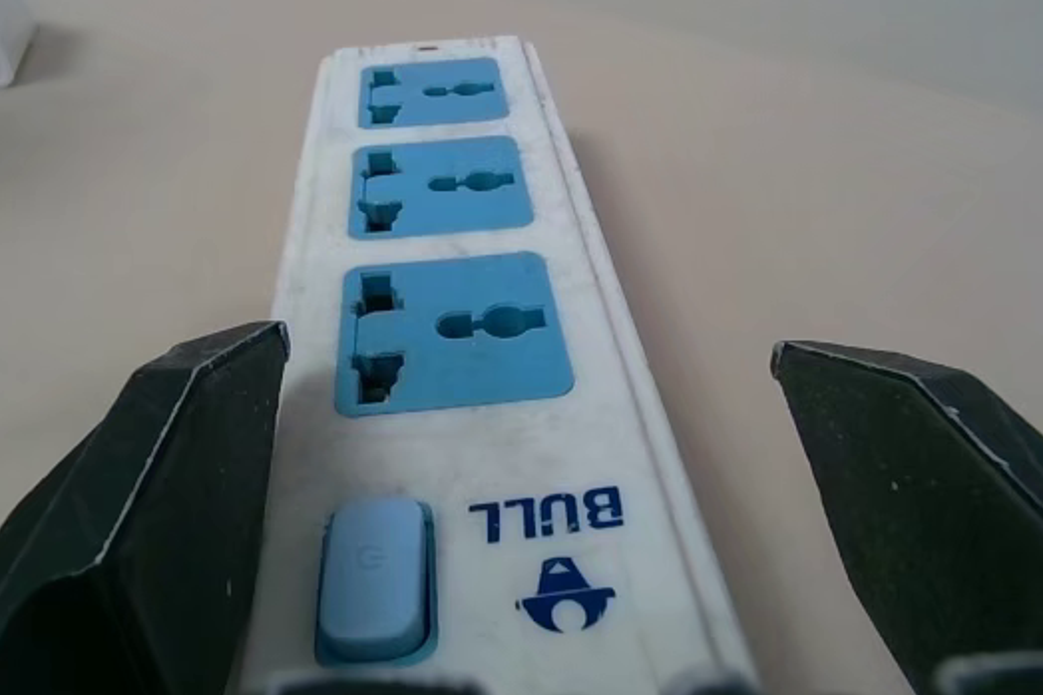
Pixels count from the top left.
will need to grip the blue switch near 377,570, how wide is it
1.1 cm
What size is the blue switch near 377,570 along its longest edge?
1.7 cm
